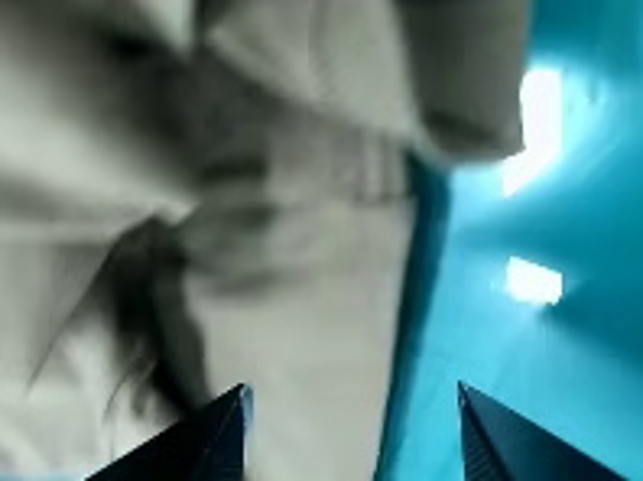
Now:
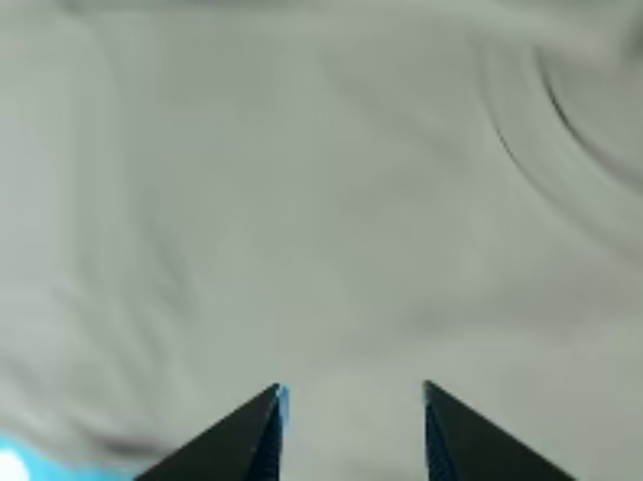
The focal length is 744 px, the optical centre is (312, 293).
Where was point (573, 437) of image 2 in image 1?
out of view
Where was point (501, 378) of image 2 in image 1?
out of view
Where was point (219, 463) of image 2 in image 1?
on the gripper
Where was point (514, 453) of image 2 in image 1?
on the gripper
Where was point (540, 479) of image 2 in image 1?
on the gripper
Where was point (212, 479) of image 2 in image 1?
on the gripper
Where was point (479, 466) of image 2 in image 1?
on the gripper
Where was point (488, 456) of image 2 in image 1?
on the gripper
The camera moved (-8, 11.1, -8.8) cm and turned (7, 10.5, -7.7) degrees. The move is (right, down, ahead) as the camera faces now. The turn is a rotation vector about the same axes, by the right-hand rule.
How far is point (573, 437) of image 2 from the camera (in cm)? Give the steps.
In image 1: out of view, so can't triangulate
Depth ≈ 31.0 cm
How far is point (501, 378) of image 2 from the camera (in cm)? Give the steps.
In image 1: out of view, so can't triangulate
Depth ≈ 31.8 cm
